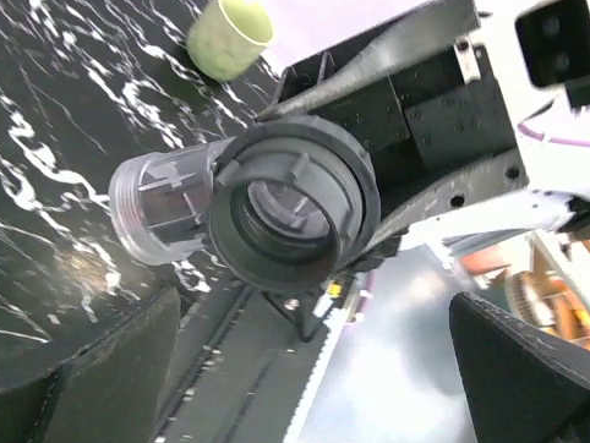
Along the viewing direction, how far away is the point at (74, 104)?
49.1 cm
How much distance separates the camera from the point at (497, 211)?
51.7 cm
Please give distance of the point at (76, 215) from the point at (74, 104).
12.3 cm
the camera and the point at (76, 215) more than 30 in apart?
No
